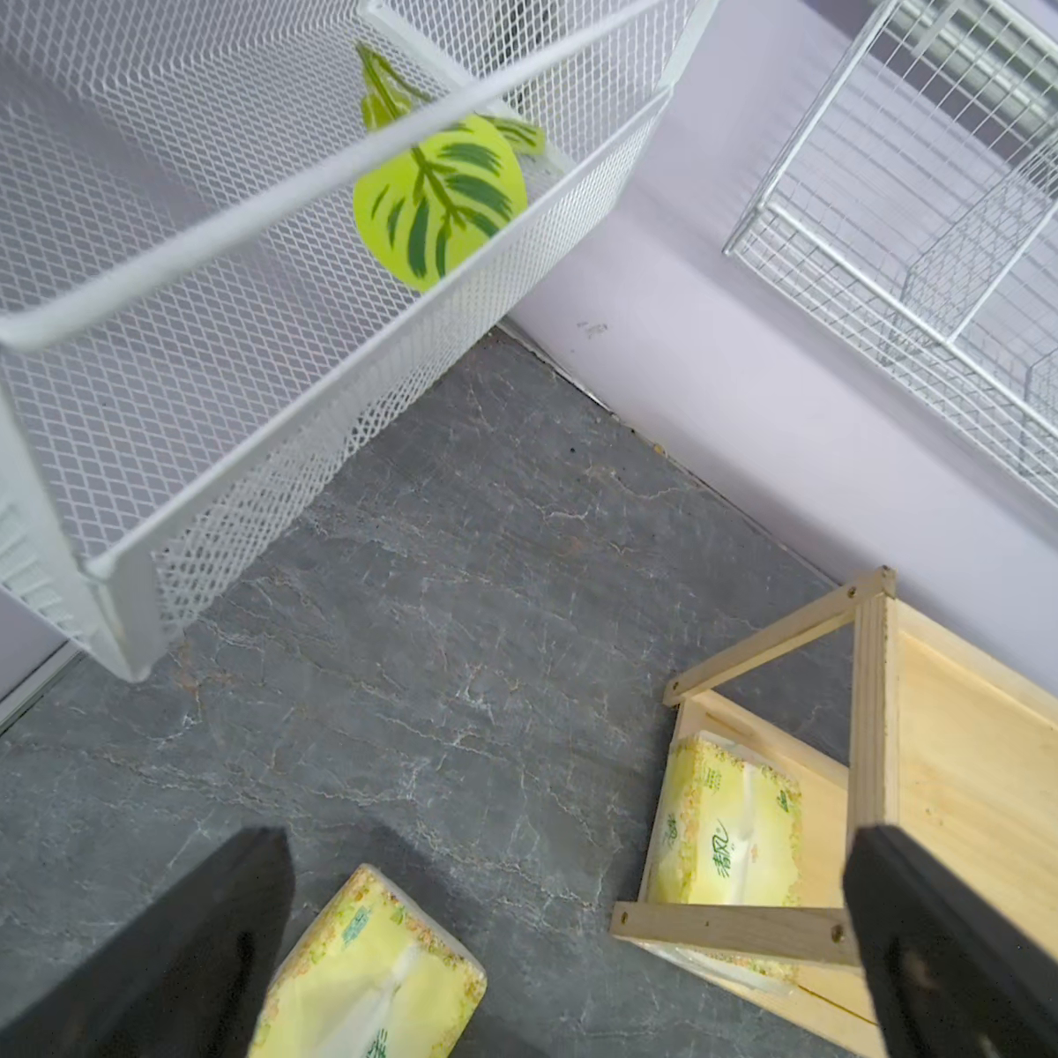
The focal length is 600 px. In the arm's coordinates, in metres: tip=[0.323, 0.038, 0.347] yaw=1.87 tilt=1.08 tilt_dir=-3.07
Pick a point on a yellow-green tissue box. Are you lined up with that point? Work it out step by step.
Yellow-green tissue box: at (376, 989)
Where the gripper would land, going straight down: (351, 902)
Gap right in the picture ~ 0.018 m
Gap up in the picture ~ -0.036 m
Picture right, in the arm's axes = (cos(yaw), sin(yaw)) = (cos(1.87), sin(1.87)) = (-0.295, 0.956)
Picture up, in the arm's axes = (-sin(yaw), cos(yaw)) = (-0.956, -0.295)
Move = gap right * picture right + gap up * picture up = 0.018 * (-0.295, 0.956) + (-0.036) * (-0.956, -0.295) = (0.029, 0.028) m
New position = tip + move = (0.323, 0.038) + (0.029, 0.028) = (0.352, 0.066) m
Length of the move = sqrt(0.029**2 + 0.028**2) = 0.040 m
Lined up (within 0.02 m)? 0.040 >= 0.02, so no
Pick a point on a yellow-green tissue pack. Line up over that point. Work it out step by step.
Yellow-green tissue pack: at (729, 817)
Where the gripper would land, going straight down: (351, 902)
Gap right in the picture ~ 0.237 m
Gap up in the picture ~ 0.047 m
Picture right, in the arm's axes = (cos(yaw), sin(yaw)) = (cos(1.87), sin(1.87)) = (-0.295, 0.956)
Picture up, in the arm's axes = (-sin(yaw), cos(yaw)) = (-0.956, -0.295)
Move = gap right * picture right + gap up * picture up = 0.237 * (-0.295, 0.956) + 0.047 * (-0.956, -0.295) = (-0.115, 0.213) m
New position = tip + move = (0.323, 0.038) + (-0.115, 0.213) = (0.208, 0.251) m
Length of the move = sqrt((-0.115)**2 + 0.213**2) = 0.242 m
Lined up already (within 0.02 m)? 0.242 >= 0.02, so no
